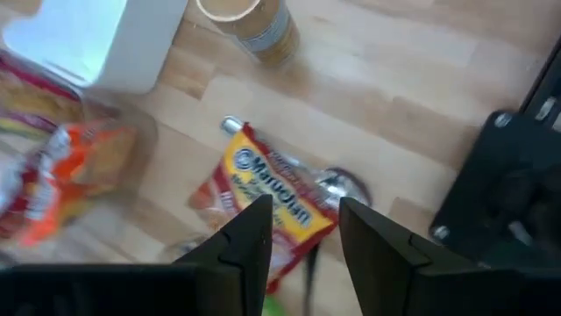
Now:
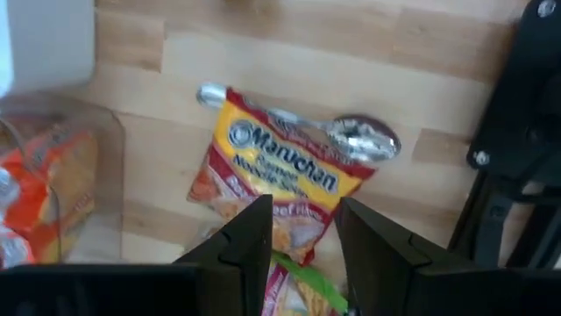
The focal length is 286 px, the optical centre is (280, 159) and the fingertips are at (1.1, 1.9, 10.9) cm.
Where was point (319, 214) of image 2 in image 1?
[289, 245]
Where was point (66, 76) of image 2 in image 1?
[133, 85]
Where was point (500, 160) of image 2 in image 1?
[455, 237]
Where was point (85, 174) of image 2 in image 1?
[116, 160]
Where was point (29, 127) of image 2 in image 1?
[93, 113]
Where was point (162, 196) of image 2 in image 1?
[166, 197]
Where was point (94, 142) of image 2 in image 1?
[132, 138]
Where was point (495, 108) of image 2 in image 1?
[455, 190]
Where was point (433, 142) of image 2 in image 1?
[403, 210]
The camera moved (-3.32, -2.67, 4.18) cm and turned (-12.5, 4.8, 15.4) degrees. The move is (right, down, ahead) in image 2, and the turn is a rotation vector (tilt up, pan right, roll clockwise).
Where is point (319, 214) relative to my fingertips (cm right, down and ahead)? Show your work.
Same point in image 1: (289, 245)
Lens distortion: small
With the camera's turn undone = (289, 245) rotated by (12.5, -4.8, -15.4) degrees = (279, 179)
Shift in x = 279 - 319 = -40 px
Pixels from centre = 279 - 280 = -1 px
Depth = (focal length * move right - pixels from centre * move ahead) / shift = (286 * (-3.32) - (-1) * 4.18) / (-40) = (-949.52 - (-4.18)) / (-40) = -945.34 / (-40) = 23.6 cm
Right of the camera = (x - centre x) * depth / focal length = (319 - 280) * 23.6 / 286 = 3.2 cm
Down from the camera = (y - centre y) * depth / focal length = (214 - 159) * 23.6 / 286 = 4.5 cm
From the fingertips = (right, down, depth) - fingertips = (3.2, 4.5, 23.6) - (1.1, 1.9, 10.9) = (2.1, 2.6, 12.7) cm
Would closing now pinch that exact spot? no
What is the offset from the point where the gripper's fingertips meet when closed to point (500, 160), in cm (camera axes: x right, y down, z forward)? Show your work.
Same point in image 1: (455, 237)
Lens distortion: small
With the camera's turn undone = (455, 237) rotated by (12.5, -4.8, -15.4) degrees = (426, 129)
Shift in x = 426 - 500 = -74 px
Pixels from centre = 426 - 280 = 146 px
Depth = (focal length * move right - pixels from centre * move ahead) / shift = (286 * (-3.32) - 146 * 4.18) / (-74) = (-949.52 - 610.28) / (-74) = -1559.8 / (-74) = 21.1 cm
Right of the camera ~ 16.4 cm
Down from the camera ~ 0.1 cm
From the fingertips = (right, down, depth) - fingertips = (16.4, 0.1, 21.1) - (1.1, 1.9, 10.9) = (15.3, -1.8, 10.2) cm
Would closing now pinch that exact spot? no
